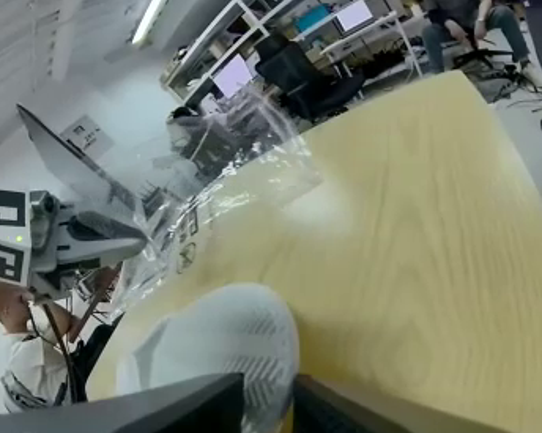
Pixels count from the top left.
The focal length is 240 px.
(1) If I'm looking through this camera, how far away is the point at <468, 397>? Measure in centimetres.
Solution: about 6.6 centimetres
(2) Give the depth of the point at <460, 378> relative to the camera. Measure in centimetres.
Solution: about 7.4 centimetres
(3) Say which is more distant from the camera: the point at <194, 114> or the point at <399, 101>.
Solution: the point at <194, 114>
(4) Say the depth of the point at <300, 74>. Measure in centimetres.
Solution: about 199.6 centimetres
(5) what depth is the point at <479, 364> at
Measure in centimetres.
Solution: about 7.3 centimetres
